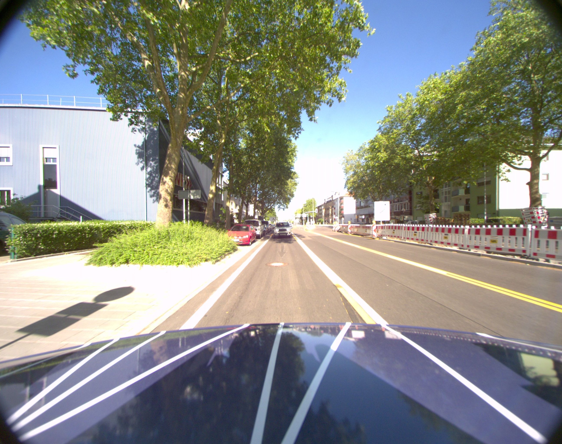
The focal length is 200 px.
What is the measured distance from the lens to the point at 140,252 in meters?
6.75

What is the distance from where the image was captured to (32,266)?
6.66 metres

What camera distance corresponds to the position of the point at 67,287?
4869 mm

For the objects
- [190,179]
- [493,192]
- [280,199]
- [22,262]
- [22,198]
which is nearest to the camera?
[22,262]

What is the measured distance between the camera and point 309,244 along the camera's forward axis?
47.7 ft

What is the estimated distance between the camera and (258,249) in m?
12.7

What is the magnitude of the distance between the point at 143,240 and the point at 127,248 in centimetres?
53

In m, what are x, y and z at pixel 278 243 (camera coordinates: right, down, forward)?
(-0.31, 1.55, 15.99)

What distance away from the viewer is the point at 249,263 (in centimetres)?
826

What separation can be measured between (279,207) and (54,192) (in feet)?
143

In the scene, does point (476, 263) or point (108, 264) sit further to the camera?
point (476, 263)

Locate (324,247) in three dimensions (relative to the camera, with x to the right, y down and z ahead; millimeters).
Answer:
(2704, 1496, 12619)

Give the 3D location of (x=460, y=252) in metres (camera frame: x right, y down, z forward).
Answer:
(8.10, 1.27, 8.96)

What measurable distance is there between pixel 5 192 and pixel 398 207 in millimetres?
65151

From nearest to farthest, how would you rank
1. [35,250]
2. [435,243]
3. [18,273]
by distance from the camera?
[18,273], [35,250], [435,243]

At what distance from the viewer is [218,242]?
8879 millimetres

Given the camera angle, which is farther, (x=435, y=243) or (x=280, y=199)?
(x=280, y=199)

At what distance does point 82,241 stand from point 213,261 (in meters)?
6.76

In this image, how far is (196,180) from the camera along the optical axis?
28.1 meters

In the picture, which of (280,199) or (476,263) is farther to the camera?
(280,199)

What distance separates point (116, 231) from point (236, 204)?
49.7 meters

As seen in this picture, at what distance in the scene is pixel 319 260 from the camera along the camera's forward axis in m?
8.59

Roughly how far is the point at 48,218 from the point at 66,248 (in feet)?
47.4
